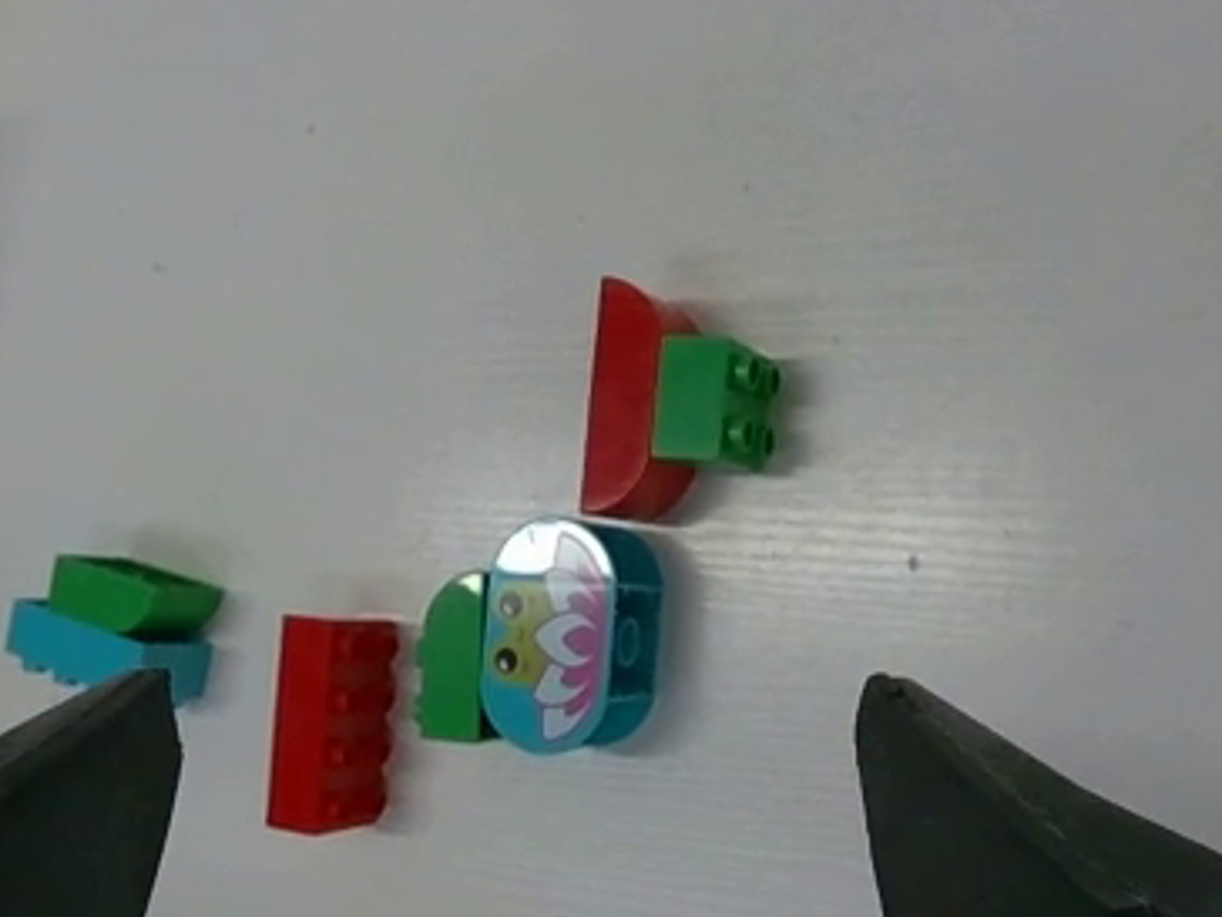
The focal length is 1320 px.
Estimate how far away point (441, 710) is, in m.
0.364
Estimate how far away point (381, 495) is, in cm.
41.5
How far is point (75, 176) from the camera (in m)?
0.489
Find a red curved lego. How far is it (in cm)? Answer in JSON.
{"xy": [626, 482], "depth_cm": 34.3}
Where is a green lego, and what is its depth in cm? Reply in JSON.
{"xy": [716, 394], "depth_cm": 33.2}
